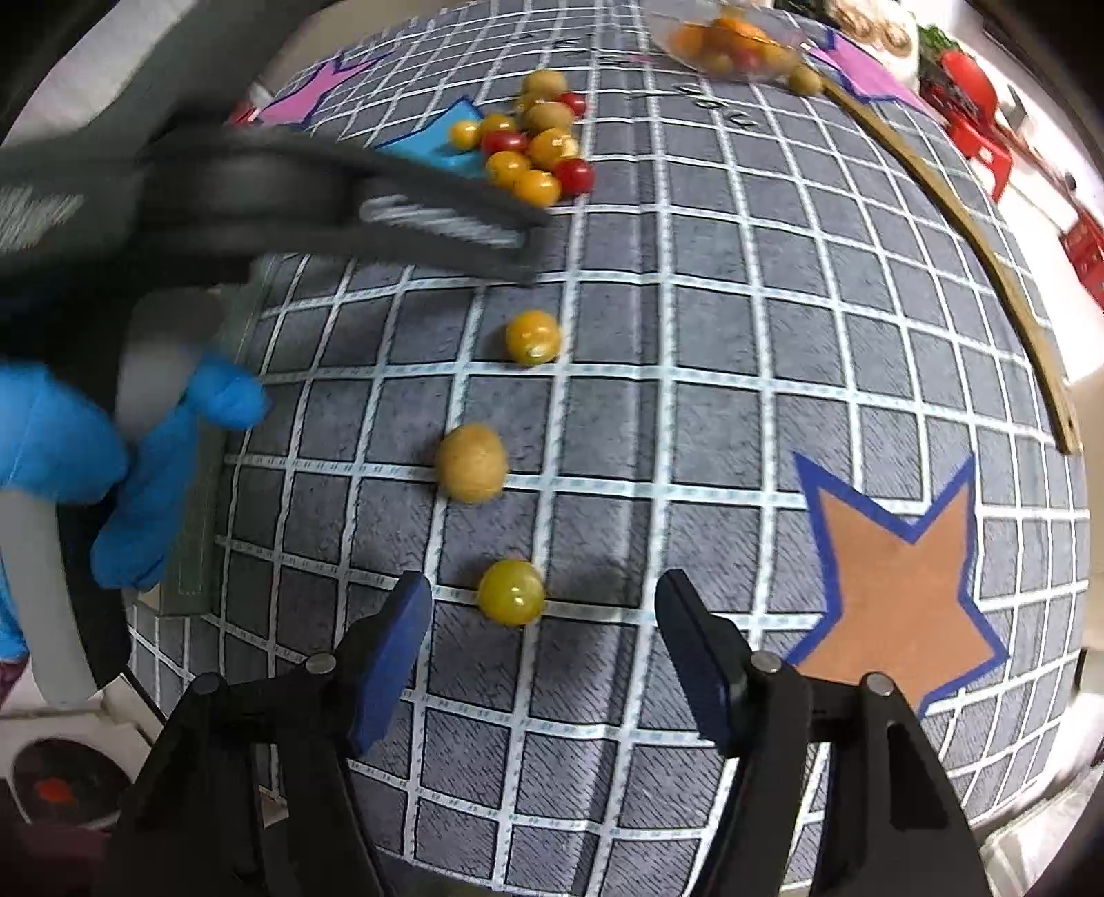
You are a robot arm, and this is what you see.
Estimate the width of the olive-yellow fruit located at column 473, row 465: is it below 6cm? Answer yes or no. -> Yes
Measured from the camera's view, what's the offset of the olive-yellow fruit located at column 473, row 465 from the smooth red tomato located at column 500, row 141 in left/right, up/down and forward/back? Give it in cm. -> left 0.0; down 16.8; back 3.7
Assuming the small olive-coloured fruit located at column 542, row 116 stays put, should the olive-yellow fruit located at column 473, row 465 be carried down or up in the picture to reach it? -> up
